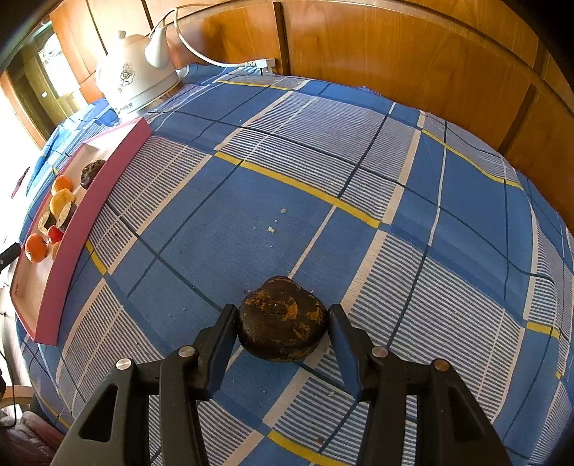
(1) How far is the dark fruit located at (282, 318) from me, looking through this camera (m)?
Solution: 0.105 meters.
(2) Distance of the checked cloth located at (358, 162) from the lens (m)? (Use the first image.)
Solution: 0.177 meters.
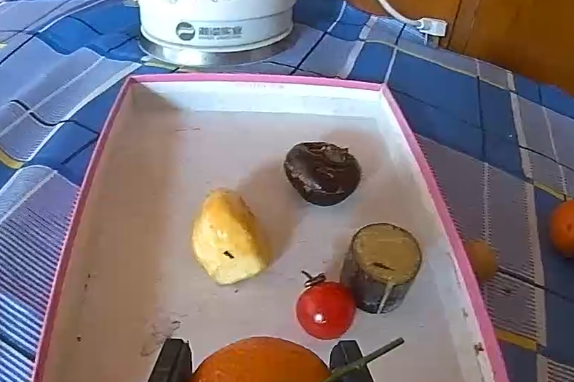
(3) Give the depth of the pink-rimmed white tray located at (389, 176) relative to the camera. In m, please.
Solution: 0.278 meters.
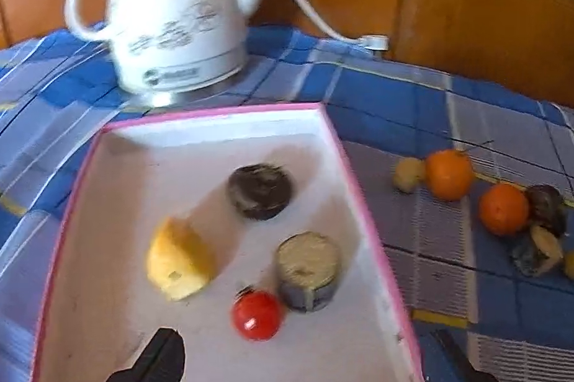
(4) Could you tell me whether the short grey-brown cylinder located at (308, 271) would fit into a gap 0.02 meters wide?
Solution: No.
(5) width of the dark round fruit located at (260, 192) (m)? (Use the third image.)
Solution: 0.044 meters.
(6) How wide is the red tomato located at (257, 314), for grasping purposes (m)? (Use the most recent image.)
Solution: 0.026 meters.
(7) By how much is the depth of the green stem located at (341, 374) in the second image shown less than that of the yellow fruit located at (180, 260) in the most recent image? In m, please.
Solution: 0.104 meters.
